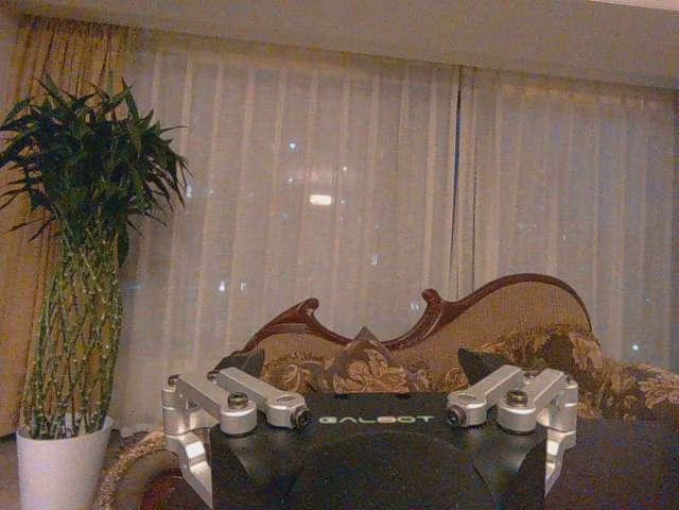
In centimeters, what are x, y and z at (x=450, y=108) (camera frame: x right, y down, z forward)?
(70.0, -97.4, 267.5)

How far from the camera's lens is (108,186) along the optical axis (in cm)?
163.8

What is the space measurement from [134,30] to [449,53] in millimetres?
1872

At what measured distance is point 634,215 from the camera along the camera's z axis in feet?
9.10

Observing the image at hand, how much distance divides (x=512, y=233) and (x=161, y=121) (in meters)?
2.29

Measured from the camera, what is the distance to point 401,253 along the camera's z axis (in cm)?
260.5

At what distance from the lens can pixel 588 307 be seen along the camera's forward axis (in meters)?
2.70

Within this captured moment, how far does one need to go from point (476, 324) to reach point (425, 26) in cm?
151.7

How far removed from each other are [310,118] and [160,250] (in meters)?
1.21

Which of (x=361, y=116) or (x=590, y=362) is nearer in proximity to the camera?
(x=590, y=362)

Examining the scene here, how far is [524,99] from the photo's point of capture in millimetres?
2756

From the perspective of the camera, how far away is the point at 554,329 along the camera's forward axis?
70.17 inches

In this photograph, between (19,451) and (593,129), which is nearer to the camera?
(19,451)

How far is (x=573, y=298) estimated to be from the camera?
2051 mm

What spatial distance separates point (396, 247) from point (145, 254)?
150.6 cm

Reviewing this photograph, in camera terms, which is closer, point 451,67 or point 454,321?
point 454,321

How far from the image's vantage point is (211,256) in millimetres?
2508

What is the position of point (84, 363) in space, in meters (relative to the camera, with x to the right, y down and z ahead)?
(-1.112, 0.446, 1.799)

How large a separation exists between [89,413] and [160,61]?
2.00 meters

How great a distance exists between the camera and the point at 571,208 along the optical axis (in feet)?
8.99

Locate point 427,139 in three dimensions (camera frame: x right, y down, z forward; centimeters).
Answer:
(54.3, -76.5, 264.2)
